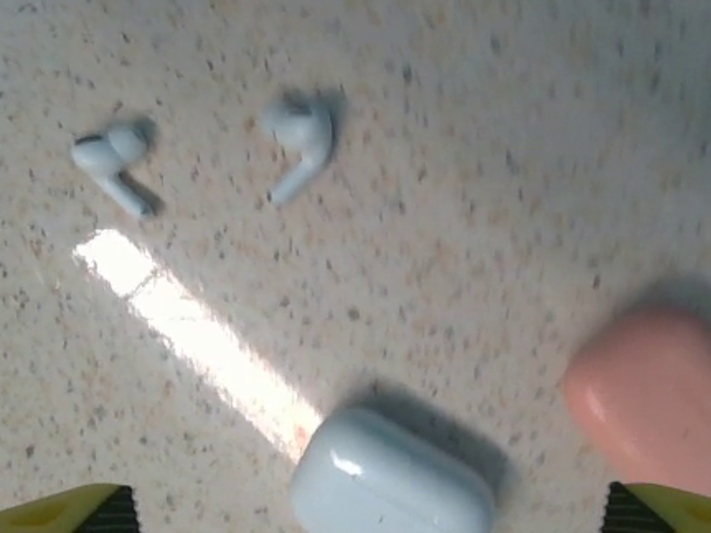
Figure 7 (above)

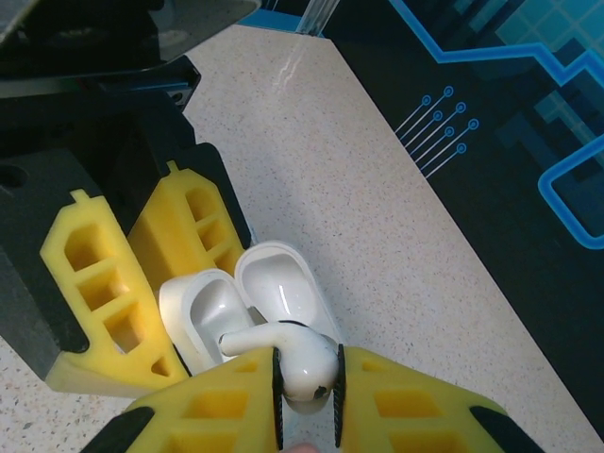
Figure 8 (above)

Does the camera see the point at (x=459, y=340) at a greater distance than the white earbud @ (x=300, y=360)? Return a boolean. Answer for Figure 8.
True
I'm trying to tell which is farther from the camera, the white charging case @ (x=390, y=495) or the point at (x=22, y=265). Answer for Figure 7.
That's the point at (x=22, y=265).
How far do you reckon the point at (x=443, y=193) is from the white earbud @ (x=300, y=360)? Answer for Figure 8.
Around 656 millimeters, point to point.
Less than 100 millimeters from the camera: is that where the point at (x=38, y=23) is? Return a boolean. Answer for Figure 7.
False
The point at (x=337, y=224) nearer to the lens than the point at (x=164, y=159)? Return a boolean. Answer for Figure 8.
False
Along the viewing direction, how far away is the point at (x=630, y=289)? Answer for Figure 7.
185 millimeters from the camera.
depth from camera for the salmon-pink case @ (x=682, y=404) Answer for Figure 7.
Looks like 165 millimeters.
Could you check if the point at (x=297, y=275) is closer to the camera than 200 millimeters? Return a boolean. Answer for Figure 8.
True
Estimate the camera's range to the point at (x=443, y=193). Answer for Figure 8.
Maybe 677 millimeters.
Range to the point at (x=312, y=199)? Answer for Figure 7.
Looks like 203 millimeters.
